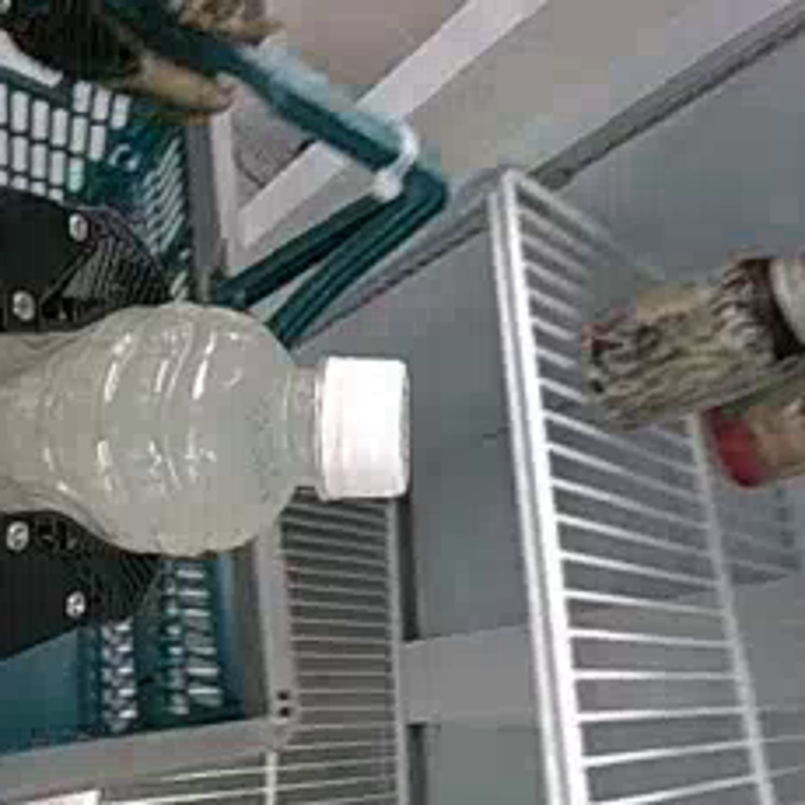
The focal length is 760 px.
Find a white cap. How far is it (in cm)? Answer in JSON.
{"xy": [365, 383], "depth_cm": 15.5}
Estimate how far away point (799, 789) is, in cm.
52.0
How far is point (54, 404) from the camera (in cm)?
14.8
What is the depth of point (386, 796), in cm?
77.8
